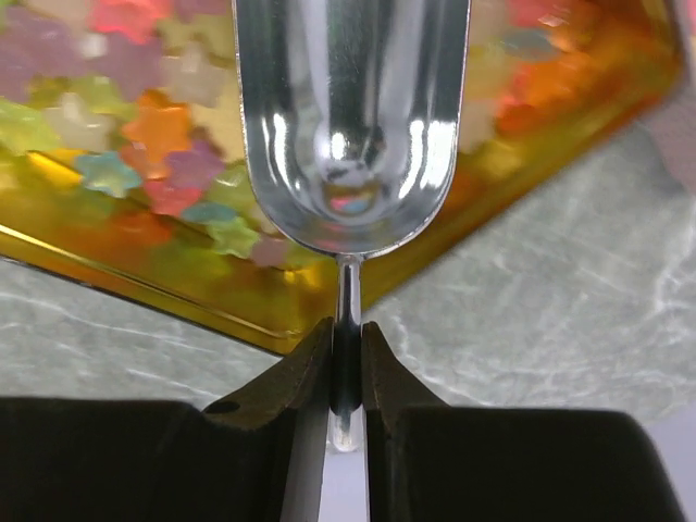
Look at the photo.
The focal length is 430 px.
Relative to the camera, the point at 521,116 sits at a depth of 148 millimeters.
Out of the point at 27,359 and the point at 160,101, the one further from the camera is the point at 27,359.
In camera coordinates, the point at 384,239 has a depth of 114 millimeters.
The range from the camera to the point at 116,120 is 138 millimeters.
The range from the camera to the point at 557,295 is 280 millimeters.
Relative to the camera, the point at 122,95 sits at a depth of 132 millimeters.
